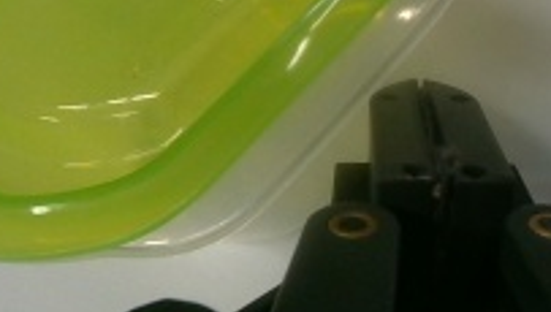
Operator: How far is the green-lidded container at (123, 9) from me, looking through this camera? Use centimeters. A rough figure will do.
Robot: about 17cm
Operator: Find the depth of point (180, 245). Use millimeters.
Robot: about 125mm
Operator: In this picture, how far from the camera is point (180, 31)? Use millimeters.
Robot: about 162mm
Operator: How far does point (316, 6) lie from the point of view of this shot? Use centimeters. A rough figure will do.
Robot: about 13cm
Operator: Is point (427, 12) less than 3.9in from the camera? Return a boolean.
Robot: false
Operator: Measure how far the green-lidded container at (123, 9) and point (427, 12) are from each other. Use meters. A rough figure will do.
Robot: about 0.09m
